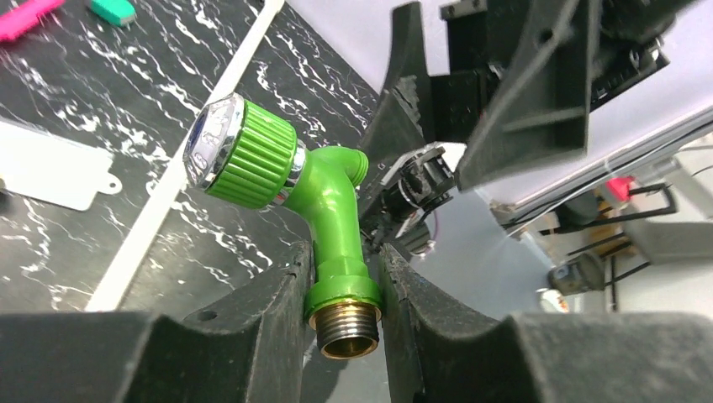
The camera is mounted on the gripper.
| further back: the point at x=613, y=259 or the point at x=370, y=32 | point at x=613, y=259 |
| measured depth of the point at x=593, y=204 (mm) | 1612 |
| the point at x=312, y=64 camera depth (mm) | 740 |
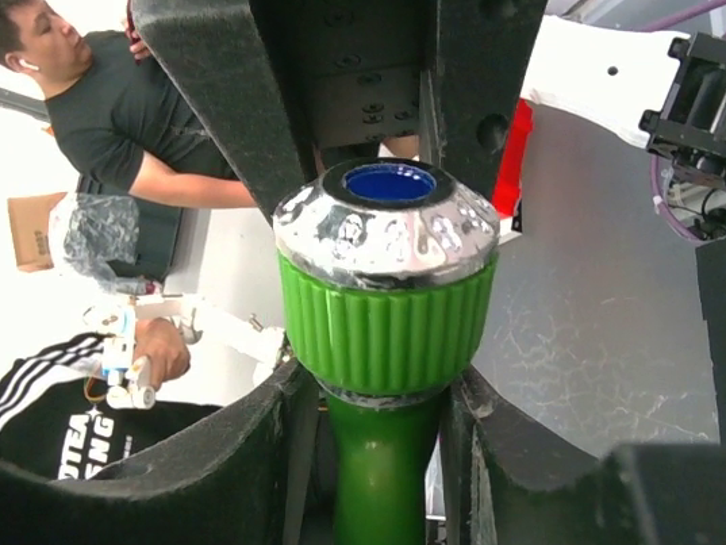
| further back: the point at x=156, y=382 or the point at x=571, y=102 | point at x=156, y=382 |
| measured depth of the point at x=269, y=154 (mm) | 136 |
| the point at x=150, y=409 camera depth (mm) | 1036 |
